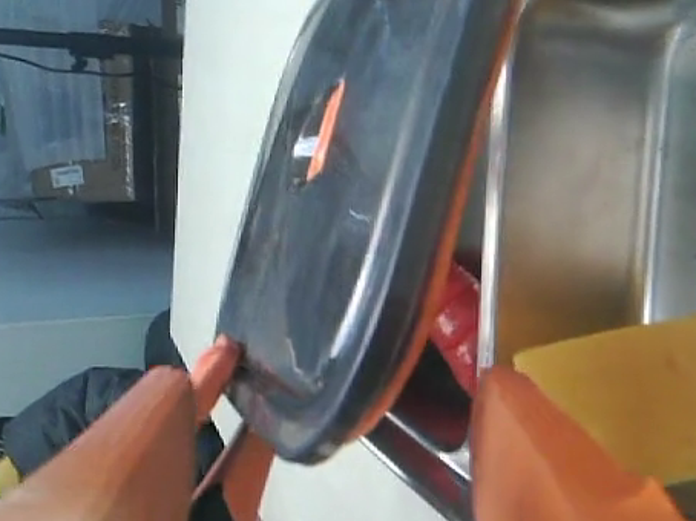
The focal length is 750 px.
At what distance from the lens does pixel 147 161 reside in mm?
1894

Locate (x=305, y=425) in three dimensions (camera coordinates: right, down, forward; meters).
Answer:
(-0.008, 0.030, 0.140)

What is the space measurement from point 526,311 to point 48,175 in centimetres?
182.7

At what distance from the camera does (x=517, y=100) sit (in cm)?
20.2

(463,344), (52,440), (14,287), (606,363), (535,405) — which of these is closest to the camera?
(535,405)

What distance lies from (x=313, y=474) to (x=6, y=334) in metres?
1.23

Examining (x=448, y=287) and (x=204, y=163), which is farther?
(x=204, y=163)

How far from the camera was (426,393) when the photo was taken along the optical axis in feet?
0.92

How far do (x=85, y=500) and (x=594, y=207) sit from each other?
0.17m

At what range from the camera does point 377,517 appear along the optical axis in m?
0.40

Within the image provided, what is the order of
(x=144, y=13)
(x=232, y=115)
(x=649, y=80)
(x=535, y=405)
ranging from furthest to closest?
1. (x=144, y=13)
2. (x=232, y=115)
3. (x=649, y=80)
4. (x=535, y=405)

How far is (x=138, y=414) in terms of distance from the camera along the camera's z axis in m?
0.10

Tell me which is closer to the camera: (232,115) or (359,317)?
(359,317)

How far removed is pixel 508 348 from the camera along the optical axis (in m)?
0.21

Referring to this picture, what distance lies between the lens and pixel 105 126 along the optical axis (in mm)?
1837

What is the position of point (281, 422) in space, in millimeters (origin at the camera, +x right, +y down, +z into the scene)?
(-13, 33, 155)

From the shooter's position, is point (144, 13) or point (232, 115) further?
point (144, 13)

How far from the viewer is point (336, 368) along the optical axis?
130mm

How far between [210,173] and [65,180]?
49.81 inches

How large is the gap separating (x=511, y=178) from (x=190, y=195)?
64.2 centimetres

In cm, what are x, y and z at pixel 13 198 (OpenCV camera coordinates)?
(-84.8, -15.8, 191.4)

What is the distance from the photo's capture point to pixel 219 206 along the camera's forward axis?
69.2 centimetres

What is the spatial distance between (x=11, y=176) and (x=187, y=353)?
1293 millimetres
